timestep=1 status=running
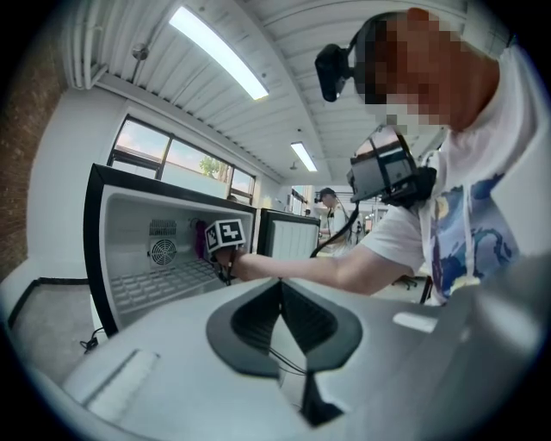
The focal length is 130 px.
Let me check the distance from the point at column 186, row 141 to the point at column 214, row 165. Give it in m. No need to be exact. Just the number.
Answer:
0.8
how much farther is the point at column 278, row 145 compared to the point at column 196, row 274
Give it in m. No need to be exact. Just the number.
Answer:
2.3
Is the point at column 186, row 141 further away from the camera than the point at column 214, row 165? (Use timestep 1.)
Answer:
Nope.
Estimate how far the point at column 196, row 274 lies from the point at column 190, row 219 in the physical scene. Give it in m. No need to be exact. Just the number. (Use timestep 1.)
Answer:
0.2
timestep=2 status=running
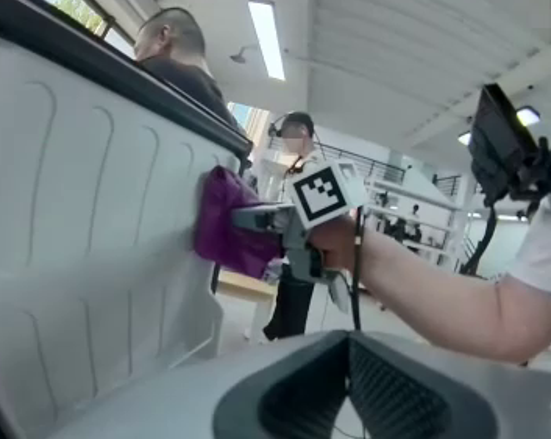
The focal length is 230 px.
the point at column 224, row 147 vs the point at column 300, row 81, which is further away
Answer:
point at column 300, row 81
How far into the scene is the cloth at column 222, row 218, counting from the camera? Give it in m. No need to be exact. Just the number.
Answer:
0.4
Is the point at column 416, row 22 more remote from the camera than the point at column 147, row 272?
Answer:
Yep.
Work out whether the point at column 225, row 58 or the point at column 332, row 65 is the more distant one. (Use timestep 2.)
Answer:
point at column 225, row 58
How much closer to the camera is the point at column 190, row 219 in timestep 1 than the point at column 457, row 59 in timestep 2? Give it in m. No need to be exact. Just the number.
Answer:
1.0
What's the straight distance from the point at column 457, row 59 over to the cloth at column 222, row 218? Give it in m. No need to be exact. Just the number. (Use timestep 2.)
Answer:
2.4
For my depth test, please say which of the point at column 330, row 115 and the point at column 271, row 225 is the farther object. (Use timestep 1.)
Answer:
point at column 330, row 115
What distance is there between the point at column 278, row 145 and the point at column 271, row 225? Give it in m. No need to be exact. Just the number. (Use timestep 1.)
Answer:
2.7
